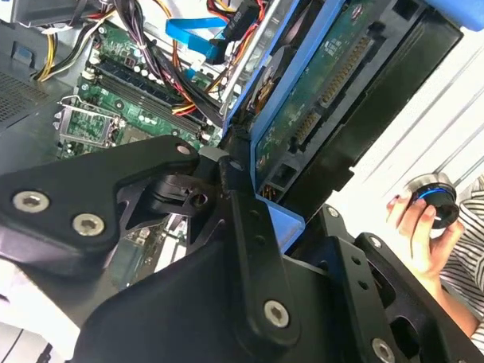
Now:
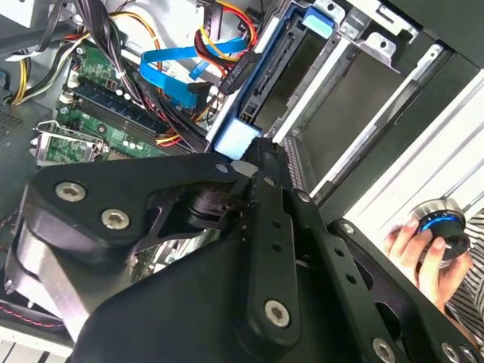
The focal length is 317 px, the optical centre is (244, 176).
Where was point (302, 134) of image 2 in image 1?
hidden
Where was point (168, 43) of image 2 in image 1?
hidden
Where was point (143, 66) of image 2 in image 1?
[171, 27]
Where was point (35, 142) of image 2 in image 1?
[58, 115]
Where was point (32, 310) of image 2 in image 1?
hidden
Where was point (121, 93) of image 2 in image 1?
[138, 70]
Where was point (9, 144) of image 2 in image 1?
[38, 114]
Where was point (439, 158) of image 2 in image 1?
[431, 134]
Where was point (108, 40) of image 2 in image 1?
[132, 16]
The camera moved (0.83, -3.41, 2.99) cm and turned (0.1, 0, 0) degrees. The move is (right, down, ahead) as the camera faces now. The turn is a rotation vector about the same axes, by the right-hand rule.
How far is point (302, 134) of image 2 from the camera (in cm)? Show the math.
In image 1: hidden, so can't triangulate
Depth ~ 35.9 cm
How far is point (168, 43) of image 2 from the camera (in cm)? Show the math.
In image 1: hidden, so can't triangulate
Depth ~ 32.1 cm
